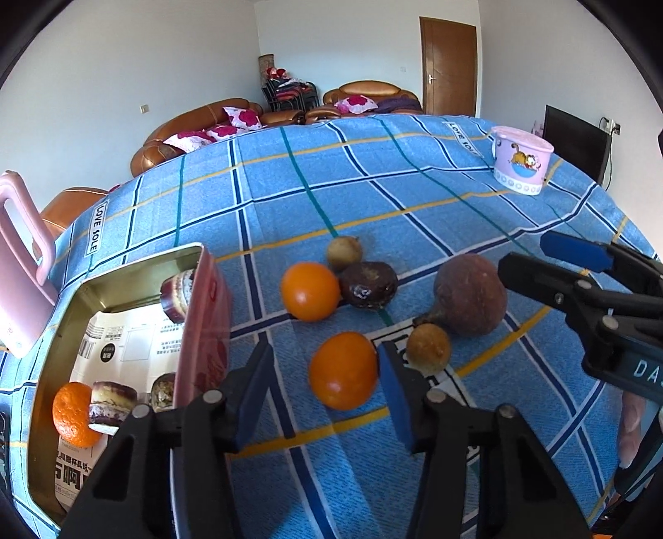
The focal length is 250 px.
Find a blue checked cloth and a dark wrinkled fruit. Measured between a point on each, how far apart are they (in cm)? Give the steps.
Blue checked cloth: pixel (268, 197), depth ≈ 26.2 cm
Dark wrinkled fruit: pixel (369, 285), depth ≈ 14.7 cm
Gap in the image plane ≈ 13.0 cm
Depth gap = 26.2 − 14.7 = 11.5 cm
Distance = √(gap in the image plane² + depth gap²) = √(13.0² + 11.5²) = 17.4 cm
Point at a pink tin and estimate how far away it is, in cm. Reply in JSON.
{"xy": [521, 154], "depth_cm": 23.0}
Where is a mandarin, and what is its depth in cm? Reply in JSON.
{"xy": [344, 365], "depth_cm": 10.5}
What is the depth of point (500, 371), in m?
0.117
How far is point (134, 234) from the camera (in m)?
0.248
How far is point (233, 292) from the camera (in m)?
0.182
